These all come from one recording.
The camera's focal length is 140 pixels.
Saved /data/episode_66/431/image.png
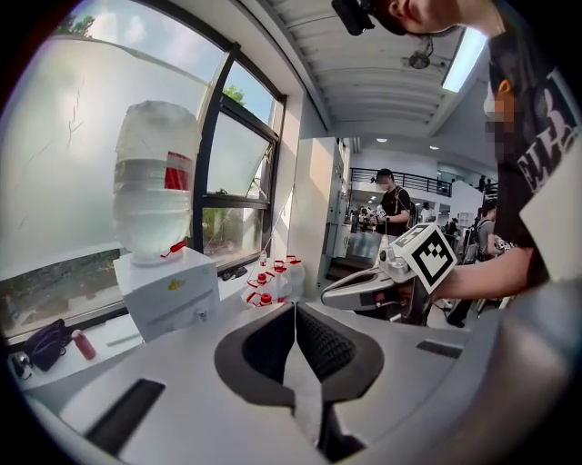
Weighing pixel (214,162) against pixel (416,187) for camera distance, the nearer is pixel (214,162).
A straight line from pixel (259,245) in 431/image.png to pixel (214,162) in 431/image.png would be 1.14 metres long.
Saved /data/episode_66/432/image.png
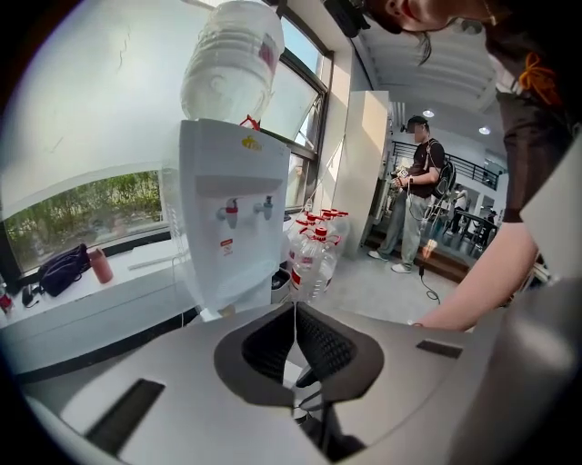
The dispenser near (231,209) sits 0.27 metres from the camera.
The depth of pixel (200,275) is 0.27 metres.
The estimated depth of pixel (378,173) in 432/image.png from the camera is 1.15 metres.
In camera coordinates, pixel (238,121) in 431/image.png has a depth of 1.03 metres.
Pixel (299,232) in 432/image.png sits 0.76 metres from the camera.
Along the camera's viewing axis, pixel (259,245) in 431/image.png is 1.80 metres out.
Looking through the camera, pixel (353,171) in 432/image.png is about 1.30 metres away.
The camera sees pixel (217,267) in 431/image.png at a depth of 1.19 metres.
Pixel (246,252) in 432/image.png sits 0.40 metres from the camera.
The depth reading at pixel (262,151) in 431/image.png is 1.49 metres.
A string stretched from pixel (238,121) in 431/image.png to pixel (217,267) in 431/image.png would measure 1.41 metres.
